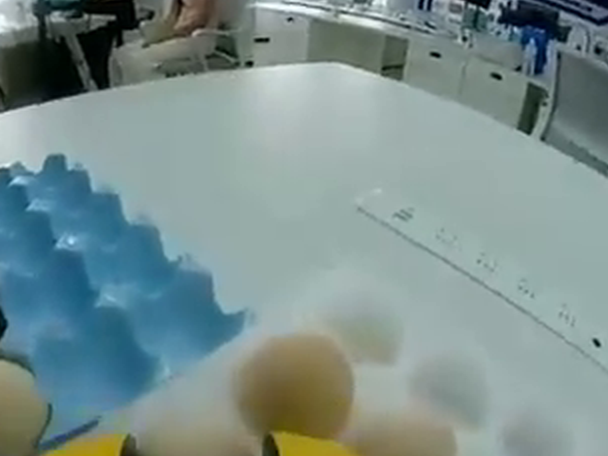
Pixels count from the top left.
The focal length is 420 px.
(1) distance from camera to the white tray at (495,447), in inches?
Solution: Around 5.8 in.
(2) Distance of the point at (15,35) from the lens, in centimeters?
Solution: Around 140.2 cm.
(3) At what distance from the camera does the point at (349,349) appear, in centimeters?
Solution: Around 18.1 cm.
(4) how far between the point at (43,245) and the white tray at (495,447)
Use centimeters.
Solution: Around 24.6 cm.
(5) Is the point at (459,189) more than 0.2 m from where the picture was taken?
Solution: Yes.
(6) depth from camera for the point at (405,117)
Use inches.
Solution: Around 25.3 in.
